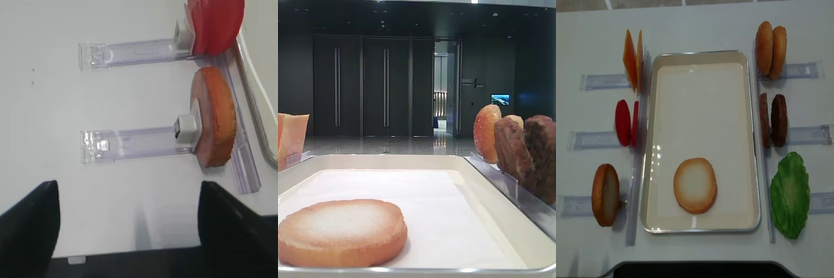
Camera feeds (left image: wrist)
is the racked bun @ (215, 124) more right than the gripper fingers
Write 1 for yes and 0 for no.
1

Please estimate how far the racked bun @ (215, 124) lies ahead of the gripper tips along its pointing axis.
115 mm

